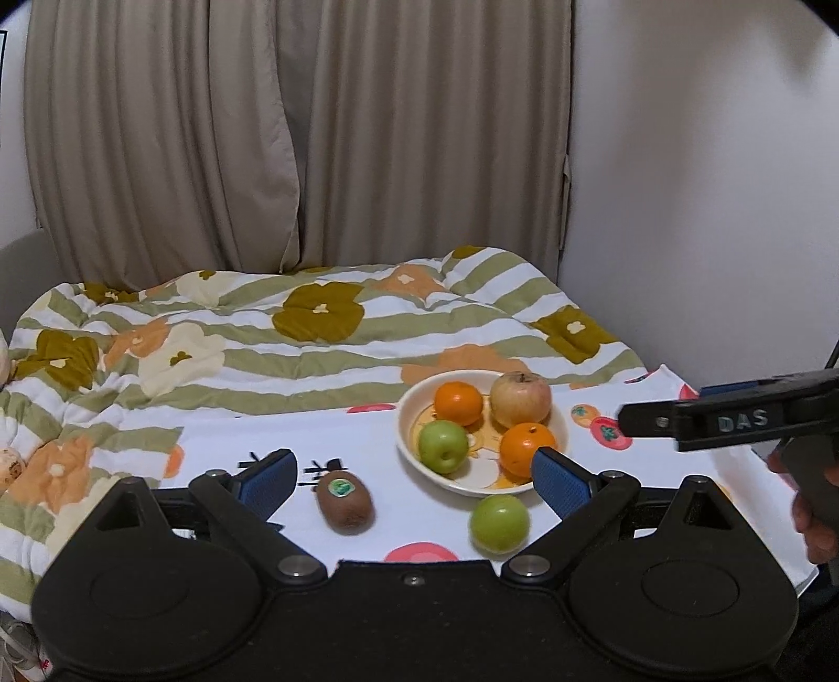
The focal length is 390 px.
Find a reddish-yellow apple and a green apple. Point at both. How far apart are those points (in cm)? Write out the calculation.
Reddish-yellow apple: at (520, 399), depth ≈ 41.4 cm
Green apple: at (443, 446), depth ≈ 37.5 cm
Offset in the image plane ≈ 9.7 cm
Depth offset = 41.4 − 37.5 = 3.9 cm
Total distance = √(offset in the image plane² + depth offset²) = √(9.7² + 3.9²) = 10.5 cm
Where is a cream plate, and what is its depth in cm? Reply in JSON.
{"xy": [407, 420], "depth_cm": 44.8}
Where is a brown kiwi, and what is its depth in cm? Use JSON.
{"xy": [345, 502], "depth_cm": 32.9}
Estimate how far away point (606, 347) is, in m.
0.888
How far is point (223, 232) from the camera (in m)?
1.213
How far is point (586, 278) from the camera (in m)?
1.370
